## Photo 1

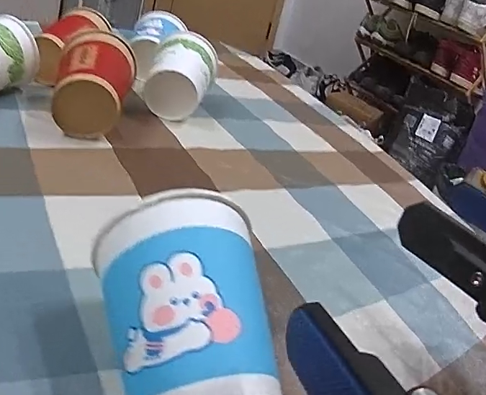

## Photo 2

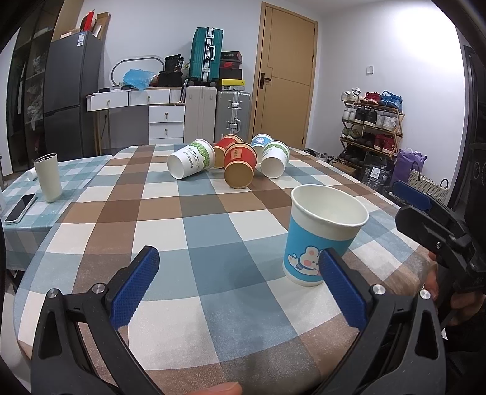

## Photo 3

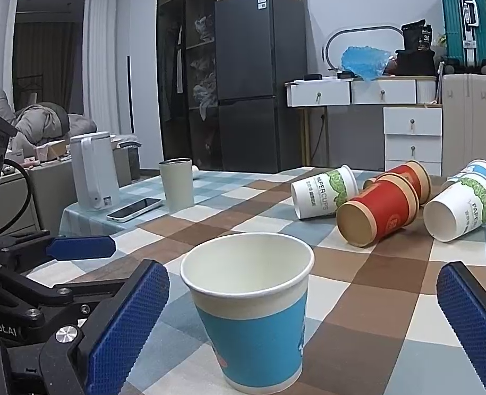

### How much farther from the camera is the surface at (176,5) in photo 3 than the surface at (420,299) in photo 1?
217.0 centimeters

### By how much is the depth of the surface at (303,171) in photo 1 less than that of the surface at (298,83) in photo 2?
191.3 centimeters

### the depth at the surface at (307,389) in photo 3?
17.2 centimeters

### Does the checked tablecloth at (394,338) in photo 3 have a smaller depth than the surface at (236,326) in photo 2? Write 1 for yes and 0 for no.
0

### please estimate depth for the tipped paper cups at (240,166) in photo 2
33.4 centimeters

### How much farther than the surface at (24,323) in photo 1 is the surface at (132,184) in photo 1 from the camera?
12.6 centimeters

